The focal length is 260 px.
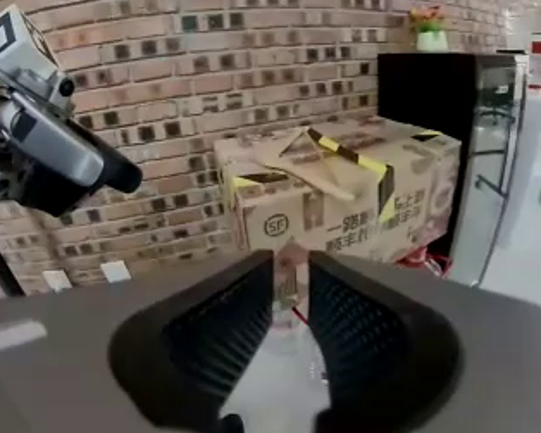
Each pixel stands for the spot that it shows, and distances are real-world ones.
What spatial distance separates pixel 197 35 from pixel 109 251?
30.38 inches

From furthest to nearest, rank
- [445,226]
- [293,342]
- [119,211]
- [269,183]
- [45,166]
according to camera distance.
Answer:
[293,342]
[119,211]
[445,226]
[269,183]
[45,166]

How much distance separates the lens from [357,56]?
0.755 metres

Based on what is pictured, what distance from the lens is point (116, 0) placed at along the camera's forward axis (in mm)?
475

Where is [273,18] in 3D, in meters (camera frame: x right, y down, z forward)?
(0.002, -0.570, 0.614)

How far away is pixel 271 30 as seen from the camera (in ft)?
2.082

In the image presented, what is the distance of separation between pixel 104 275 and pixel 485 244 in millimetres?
1446

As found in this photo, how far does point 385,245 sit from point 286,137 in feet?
1.334

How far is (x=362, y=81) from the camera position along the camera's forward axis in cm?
81.4

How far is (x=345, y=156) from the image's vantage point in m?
0.606

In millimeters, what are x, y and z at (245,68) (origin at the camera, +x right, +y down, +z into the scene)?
(-79, -427, 679)

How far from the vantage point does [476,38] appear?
2.855 feet

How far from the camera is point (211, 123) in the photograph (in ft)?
2.439

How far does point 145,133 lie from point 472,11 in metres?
1.531

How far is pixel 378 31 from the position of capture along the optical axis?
28.55 inches

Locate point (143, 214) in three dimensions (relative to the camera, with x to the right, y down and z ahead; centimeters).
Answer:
(-41.4, 1.1, 84.3)

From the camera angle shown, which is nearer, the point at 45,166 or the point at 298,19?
the point at 45,166

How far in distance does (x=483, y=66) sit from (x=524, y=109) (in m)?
0.402

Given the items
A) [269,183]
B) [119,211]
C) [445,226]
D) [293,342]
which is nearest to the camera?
[269,183]

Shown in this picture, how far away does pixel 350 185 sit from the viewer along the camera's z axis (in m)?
0.505

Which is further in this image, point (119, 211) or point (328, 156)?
point (119, 211)

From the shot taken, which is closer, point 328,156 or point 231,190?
point 231,190

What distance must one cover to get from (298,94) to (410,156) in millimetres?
412
